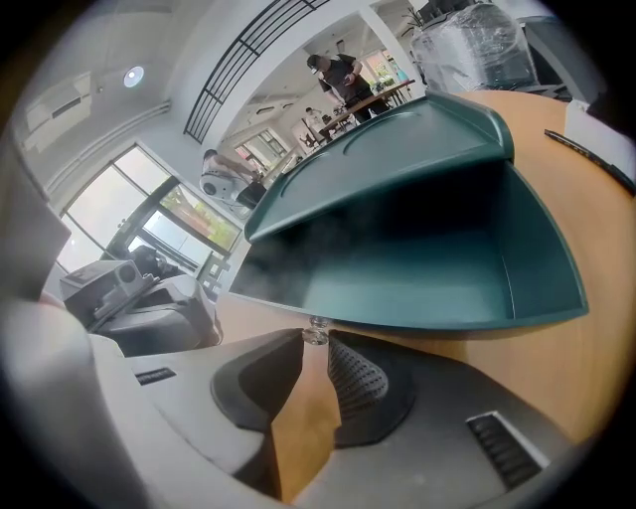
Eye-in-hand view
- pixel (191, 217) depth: 12.2 feet
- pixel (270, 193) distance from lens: 0.8 feet
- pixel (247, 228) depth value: 0.7 feet
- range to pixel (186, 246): 11.4 feet
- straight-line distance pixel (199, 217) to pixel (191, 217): 0.8 feet
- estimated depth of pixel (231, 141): 15.1 feet
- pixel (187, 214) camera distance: 11.9 feet
